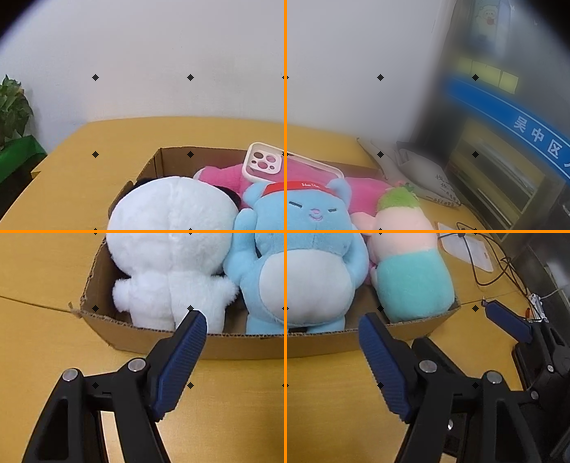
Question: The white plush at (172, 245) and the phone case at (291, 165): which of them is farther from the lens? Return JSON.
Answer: {"result": "phone case"}

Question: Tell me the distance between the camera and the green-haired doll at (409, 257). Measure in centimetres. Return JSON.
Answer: {"result_cm": 28.8}

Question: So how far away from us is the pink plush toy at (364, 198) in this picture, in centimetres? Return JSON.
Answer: {"result_cm": 35.3}

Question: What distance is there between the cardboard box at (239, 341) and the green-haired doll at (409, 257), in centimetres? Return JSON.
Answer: {"result_cm": 22.5}

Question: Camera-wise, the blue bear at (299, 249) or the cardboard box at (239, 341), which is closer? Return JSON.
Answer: {"result": "cardboard box"}

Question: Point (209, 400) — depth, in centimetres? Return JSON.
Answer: {"result_cm": 19.5}

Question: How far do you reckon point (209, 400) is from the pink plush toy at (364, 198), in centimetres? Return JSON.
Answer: {"result_cm": 32.5}

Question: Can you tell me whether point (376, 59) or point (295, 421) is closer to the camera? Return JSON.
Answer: {"result": "point (295, 421)"}

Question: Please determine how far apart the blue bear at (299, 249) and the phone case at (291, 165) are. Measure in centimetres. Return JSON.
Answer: {"result_cm": 17.5}

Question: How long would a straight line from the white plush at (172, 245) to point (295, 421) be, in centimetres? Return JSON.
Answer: {"result_cm": 20.9}

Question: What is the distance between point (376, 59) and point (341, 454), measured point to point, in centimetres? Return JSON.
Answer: {"result_cm": 104.3}

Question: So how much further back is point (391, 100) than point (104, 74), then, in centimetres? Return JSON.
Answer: {"result_cm": 28.0}

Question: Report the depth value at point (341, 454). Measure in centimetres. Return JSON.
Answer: {"result_cm": 17.2}

